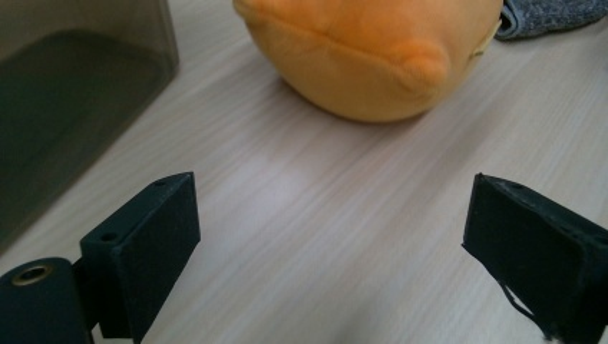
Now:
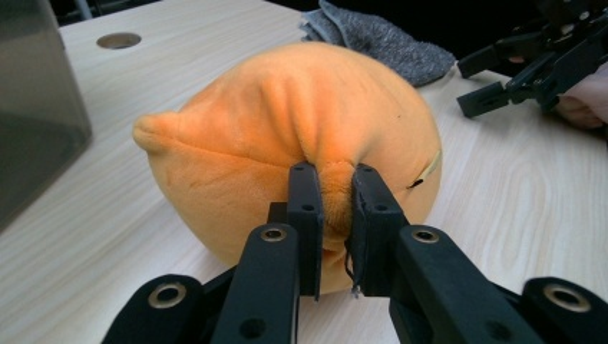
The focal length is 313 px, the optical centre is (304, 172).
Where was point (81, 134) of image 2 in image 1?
[168, 61]
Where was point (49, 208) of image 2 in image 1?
[139, 141]
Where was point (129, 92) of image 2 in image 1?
[215, 17]
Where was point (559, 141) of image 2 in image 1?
out of view
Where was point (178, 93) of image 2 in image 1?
hidden
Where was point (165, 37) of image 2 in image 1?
out of view
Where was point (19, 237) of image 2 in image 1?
[113, 169]
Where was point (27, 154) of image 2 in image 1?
[119, 79]
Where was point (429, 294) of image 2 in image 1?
on the gripper
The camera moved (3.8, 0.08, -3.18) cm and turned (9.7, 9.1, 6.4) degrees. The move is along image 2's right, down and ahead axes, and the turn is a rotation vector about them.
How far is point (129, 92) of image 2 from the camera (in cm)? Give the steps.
In image 1: (215, 17)
Lens distortion: small
Corrected for the turn = (215, 17) rotated by (-9.7, -9.1, -6.4) degrees = (152, 84)
Shift in x = 152 − 129 = 23 px
Pixels from centre = 152 − 304 = -152 px
Depth = (focal length × move right − pixels from centre × move ahead) ÷ shift = (313 × 3.8 − (-152) × (-3.18)) ÷ 23 = (1189.4 − 483.36) ÷ 23 = 706.04 ÷ 23 = 30.7 cm
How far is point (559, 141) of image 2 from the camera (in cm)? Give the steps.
In image 1: out of view, so can't triangulate
Estimated depth ≈ 30.4 cm
